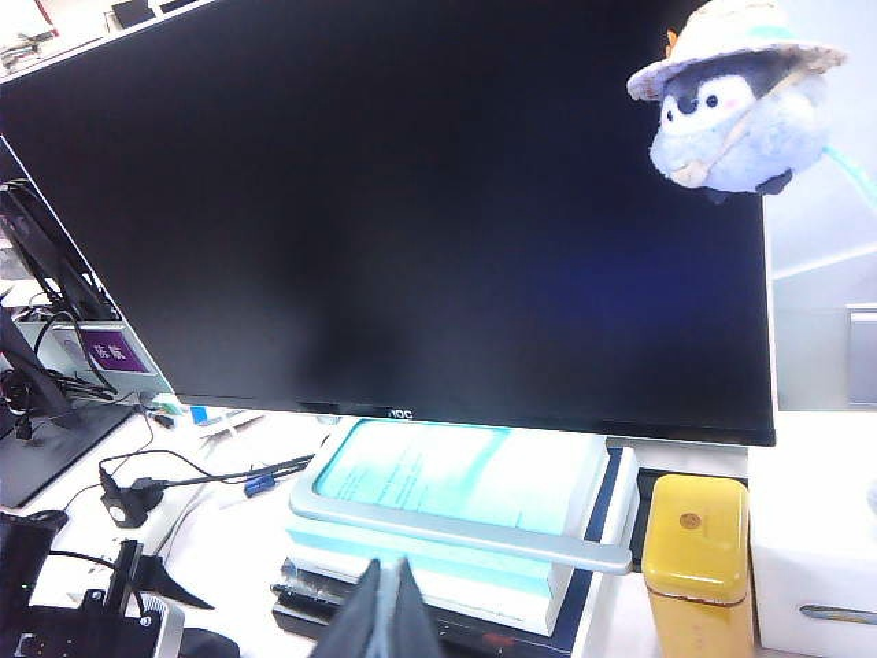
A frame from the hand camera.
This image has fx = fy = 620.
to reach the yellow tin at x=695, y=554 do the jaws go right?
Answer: yes
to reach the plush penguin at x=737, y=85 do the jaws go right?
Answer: yes
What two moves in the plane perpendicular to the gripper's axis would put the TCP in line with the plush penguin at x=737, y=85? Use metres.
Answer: To line the gripper up with the plush penguin at x=737, y=85 in its own frame, it should move 0.106 metres right and 0.040 metres up.
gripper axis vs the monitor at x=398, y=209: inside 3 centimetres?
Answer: no
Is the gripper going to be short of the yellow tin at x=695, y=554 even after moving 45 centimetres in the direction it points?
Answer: no
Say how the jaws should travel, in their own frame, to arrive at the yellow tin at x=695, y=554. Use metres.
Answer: The TCP reaches the yellow tin at x=695, y=554 after a tool-frame translation of 0.158 metres right, 0.239 metres down and 0.197 metres forward.
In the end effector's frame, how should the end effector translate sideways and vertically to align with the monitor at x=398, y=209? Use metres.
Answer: In the end effector's frame, pointing the fingers straight at the monitor at x=398, y=209 calls for a shift of 0.026 metres left and 0.053 metres down.
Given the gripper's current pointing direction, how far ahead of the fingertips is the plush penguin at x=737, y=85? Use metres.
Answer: Moving straight along its axis, the tool tip reaches the level of the plush penguin at x=737, y=85 after 0.168 metres.
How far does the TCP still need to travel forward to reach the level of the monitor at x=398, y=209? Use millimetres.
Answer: Along the gripper's pointing direction, the monitor at x=398, y=209 lies ahead of the fingertips by 293 millimetres.
